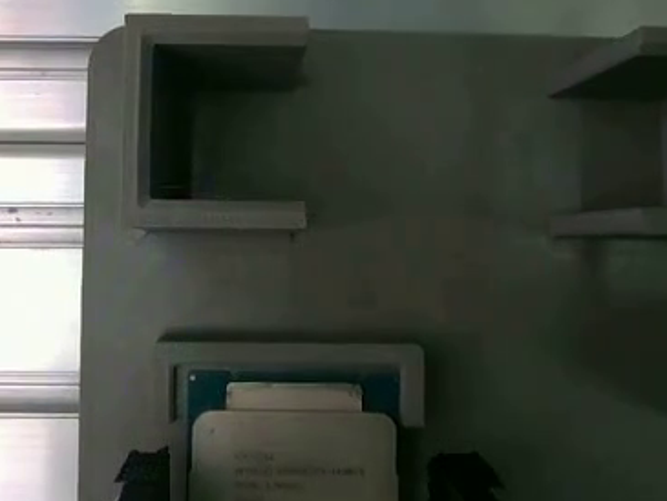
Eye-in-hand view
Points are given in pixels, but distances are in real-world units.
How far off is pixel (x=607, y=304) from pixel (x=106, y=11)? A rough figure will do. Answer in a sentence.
The distance from pixel (x=106, y=11) to pixel (x=607, y=304) is 14 cm.
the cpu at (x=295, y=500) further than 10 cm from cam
yes
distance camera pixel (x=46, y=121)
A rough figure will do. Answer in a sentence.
The camera sees pixel (x=46, y=121) at a depth of 16 cm.
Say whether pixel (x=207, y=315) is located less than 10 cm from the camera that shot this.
no
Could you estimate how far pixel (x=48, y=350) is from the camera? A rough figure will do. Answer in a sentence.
Pixel (x=48, y=350) appears at a camera distance of 17 cm.
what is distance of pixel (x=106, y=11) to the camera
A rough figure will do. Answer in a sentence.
The distance from the camera to pixel (x=106, y=11) is 16 cm.
